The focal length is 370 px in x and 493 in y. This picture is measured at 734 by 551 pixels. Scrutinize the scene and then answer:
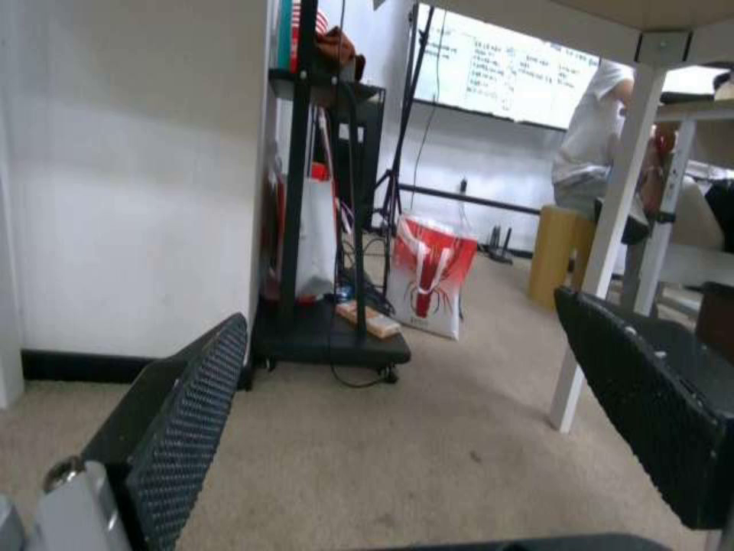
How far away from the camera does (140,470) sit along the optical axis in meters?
0.063

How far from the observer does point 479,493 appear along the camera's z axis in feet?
2.326

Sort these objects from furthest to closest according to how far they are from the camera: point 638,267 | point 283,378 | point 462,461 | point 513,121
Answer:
point 513,121 → point 638,267 → point 283,378 → point 462,461

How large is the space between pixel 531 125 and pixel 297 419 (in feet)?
8.714

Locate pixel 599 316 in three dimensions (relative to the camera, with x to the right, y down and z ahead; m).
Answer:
(0.060, 0.006, 0.096)

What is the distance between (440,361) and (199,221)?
0.781m

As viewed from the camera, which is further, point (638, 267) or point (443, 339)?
point (638, 267)

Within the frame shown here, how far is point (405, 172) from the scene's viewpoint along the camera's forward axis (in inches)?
112.81

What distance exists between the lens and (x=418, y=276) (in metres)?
1.337

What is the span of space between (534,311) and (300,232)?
4.631 feet

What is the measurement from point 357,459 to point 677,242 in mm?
1486

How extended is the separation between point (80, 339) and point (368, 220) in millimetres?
2236

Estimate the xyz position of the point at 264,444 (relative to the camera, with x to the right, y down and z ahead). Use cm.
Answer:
(-19.8, 23.4, 72.4)

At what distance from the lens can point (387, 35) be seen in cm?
257.3

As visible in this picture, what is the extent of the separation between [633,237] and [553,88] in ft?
5.029

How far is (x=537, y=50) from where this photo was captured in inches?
103.41

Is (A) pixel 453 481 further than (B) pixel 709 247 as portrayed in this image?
No

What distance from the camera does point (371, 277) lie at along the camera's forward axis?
1.811m

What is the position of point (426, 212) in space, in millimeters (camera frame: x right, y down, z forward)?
(476, -421, 2942)

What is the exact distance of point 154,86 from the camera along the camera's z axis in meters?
0.696

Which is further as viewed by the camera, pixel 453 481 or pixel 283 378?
pixel 283 378

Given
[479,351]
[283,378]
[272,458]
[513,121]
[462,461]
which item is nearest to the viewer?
[272,458]

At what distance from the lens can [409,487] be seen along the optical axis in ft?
2.274
